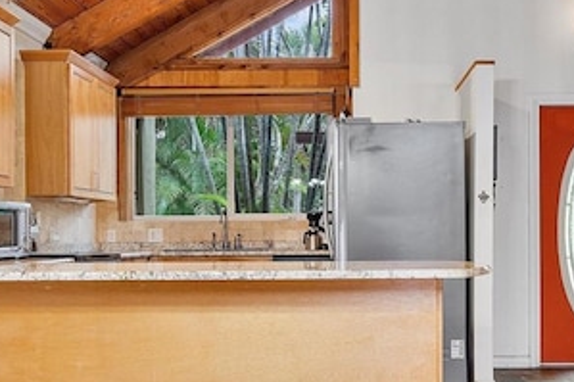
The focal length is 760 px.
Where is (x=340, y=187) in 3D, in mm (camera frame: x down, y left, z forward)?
(-22, -335, 4659)

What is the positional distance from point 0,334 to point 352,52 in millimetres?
3441

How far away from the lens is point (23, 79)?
194 inches

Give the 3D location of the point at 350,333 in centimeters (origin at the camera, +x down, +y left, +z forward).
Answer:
(51, -23, 269)

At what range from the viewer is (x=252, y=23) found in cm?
636

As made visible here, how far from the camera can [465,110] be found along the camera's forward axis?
495 centimetres

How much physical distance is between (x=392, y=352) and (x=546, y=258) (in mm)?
2927

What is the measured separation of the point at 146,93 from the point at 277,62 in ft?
3.58

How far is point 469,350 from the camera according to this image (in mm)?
4652

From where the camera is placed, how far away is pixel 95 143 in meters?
5.44

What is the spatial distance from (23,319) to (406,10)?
11.9 feet

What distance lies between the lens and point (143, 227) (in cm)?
631

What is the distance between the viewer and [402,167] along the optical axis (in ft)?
15.2

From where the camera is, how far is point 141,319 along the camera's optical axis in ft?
9.12

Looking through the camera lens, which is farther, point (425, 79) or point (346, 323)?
point (425, 79)

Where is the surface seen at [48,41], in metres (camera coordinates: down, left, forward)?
(-1.02, 1.63, 5.39)

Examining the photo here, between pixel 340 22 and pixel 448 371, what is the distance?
10.1ft

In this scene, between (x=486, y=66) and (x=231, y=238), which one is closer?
(x=486, y=66)

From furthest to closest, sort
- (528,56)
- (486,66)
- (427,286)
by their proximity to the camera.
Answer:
(528,56)
(486,66)
(427,286)

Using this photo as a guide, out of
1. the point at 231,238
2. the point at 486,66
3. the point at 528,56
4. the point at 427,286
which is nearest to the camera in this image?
the point at 427,286

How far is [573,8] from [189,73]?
302cm

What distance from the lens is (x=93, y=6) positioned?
5419 millimetres
